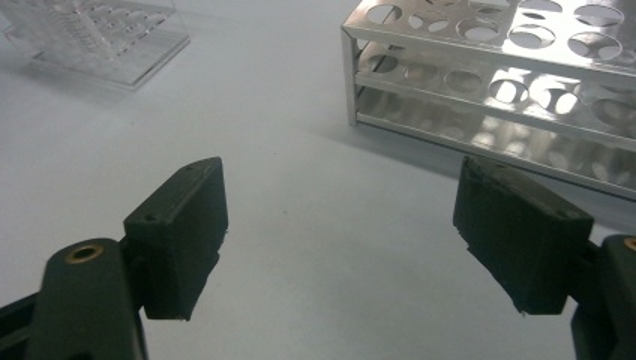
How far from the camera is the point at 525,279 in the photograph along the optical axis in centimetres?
7.5

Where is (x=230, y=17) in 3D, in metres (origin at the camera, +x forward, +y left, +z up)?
(0.339, 0.091, 0.172)

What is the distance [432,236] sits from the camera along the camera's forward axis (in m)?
0.171

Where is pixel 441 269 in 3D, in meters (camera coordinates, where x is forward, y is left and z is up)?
(0.161, -0.062, -0.044)

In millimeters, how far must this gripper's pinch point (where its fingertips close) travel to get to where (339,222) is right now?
72

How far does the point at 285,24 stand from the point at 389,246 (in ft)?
0.810

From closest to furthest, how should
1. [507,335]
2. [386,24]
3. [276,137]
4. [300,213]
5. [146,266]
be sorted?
[146,266] → [507,335] → [386,24] → [300,213] → [276,137]

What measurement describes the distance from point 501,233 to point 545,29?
0.117 metres

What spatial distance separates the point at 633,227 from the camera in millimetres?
162

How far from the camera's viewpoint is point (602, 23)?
0.143m

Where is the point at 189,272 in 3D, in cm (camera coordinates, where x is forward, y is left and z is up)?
(7.7, 3.0, -2.2)

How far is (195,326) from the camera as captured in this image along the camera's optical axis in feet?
0.519

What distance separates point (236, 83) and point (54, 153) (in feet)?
0.485

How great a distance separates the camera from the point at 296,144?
22.1cm

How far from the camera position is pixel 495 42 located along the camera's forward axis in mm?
144

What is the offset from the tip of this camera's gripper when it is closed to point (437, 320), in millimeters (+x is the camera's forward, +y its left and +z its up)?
(35, -46, -55)

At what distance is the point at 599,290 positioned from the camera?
0.063m

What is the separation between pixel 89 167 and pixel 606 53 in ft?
0.993

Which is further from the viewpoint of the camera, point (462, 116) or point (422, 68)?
point (462, 116)

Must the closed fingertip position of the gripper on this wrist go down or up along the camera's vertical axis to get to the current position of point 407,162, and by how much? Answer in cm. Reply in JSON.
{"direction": "up", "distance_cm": 2.0}

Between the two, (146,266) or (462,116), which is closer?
(146,266)

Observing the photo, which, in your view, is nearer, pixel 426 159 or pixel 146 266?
pixel 146 266

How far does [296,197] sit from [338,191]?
25mm

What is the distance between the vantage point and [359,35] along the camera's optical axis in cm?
16.7

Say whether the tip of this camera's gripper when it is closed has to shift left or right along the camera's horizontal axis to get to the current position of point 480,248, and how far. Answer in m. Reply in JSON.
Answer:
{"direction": "right", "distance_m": 0.037}

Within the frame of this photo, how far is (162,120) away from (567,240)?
0.260 meters

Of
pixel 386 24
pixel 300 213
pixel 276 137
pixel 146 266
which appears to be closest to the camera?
pixel 146 266
